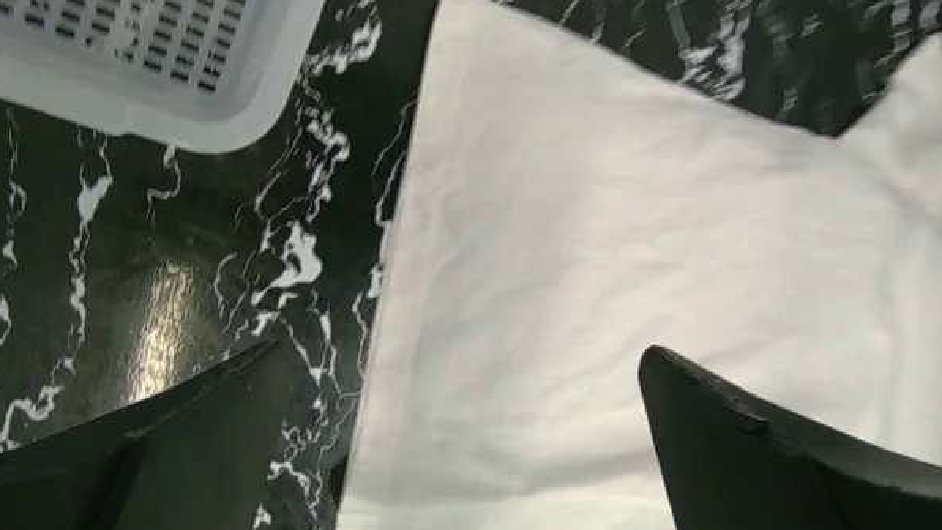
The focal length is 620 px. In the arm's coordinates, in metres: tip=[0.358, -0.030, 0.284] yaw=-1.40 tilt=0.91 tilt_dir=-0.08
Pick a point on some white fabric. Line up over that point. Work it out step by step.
White fabric: at (594, 213)
Going straight down, the gripper lands at: (343, 307)
Gap right in the image ≈ 0.180 m
Gap up in the image ≈ 0.071 m
Image right, in the arm's axes = (cos(yaw), sin(yaw)) = (cos(-1.40), sin(-1.40)) = (0.170, -0.985)
Image up, in the arm's axes = (-sin(yaw), cos(yaw)) = (0.985, 0.170)
Move = gap right × image right + gap up × image up = 0.180 × (0.170, -0.985) + 0.071 × (0.985, 0.170) = (0.101, -0.165) m
Goal = tip + move = (0.358, -0.030) + (0.101, -0.165) = (0.459, -0.195) m
Length of the move = √(0.101² + (-0.165)²) = 0.193 m
Lined up before the move (within 0.02 m)? 0.193 ≥ 0.02, so no
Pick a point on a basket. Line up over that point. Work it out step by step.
Basket: at (152, 16)
Going straight down, the gripper lands at: (343, 307)
Gap right in the image ≈ -0.117 m
Gap up in the image ≈ 0.173 m
Image right, in the arm's axes = (cos(yaw), sin(yaw)) = (cos(-1.40), sin(-1.40)) = (0.170, -0.985)
Image up, in the arm's axes = (-sin(yaw), cos(yaw)) = (0.985, 0.170)
Move = gap right × image right + gap up × image up = -0.117 × (0.170, -0.985) + 0.173 × (0.985, 0.170) = (0.151, 0.145) m
Goal = tip + move = (0.358, -0.030) + (0.151, 0.145) = (0.509, 0.115) m
Length of the move = √(0.151² + 0.145²) = 0.209 m
Lined up before the move (within 0.02 m)? 0.209 ≥ 0.02, so no
